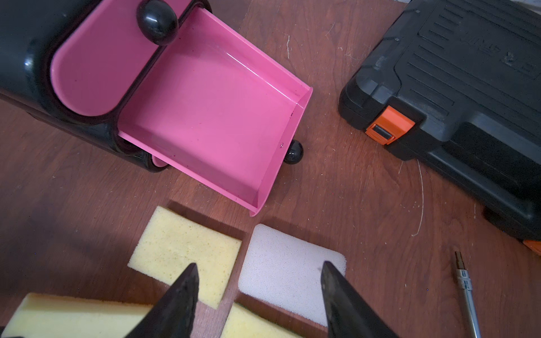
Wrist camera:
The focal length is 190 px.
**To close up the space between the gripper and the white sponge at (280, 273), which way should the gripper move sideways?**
right

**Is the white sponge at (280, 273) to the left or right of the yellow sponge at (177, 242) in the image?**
right

